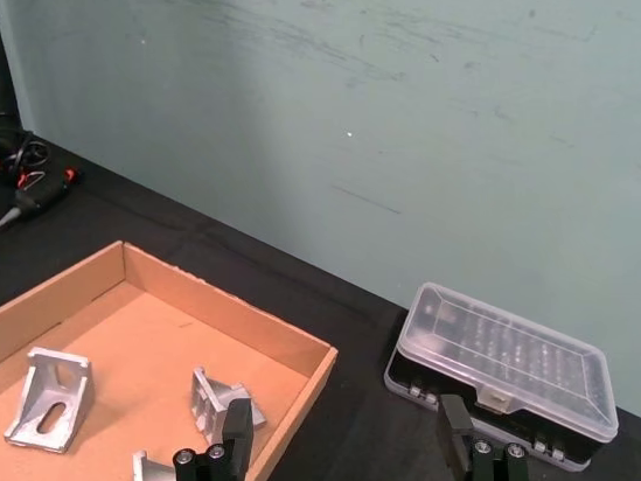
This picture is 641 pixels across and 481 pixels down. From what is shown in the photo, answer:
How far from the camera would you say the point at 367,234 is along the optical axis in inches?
29.20

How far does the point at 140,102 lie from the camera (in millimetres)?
842

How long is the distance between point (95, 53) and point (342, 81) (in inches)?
19.73

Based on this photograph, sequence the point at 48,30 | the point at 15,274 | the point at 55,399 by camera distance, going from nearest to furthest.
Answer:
the point at 55,399 → the point at 15,274 → the point at 48,30

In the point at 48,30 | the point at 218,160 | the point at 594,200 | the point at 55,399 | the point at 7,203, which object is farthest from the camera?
the point at 48,30

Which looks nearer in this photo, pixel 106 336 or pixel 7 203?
pixel 106 336

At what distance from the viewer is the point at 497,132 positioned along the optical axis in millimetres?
586

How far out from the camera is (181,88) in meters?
0.785

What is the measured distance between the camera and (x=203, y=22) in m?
0.712

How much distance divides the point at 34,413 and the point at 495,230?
569 mm

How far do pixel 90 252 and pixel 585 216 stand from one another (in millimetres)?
568

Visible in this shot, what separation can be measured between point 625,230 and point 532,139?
0.518ft

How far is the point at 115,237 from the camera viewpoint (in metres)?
0.438

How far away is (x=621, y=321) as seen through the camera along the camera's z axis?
24.21 inches

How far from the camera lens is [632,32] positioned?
0.484 m

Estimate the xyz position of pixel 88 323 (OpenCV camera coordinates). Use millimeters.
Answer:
(-177, 64, 344)

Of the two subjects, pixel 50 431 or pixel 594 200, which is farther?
pixel 594 200

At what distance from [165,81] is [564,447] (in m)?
0.773

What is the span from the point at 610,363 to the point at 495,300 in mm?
175

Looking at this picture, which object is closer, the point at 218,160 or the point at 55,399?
the point at 55,399

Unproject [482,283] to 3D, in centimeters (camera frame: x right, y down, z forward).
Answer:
(24.1, 6.3, 68.5)

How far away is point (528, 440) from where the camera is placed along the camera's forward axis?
0.326 m

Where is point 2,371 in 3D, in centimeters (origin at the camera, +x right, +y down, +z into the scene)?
(-21.0, 8.7, 29.6)
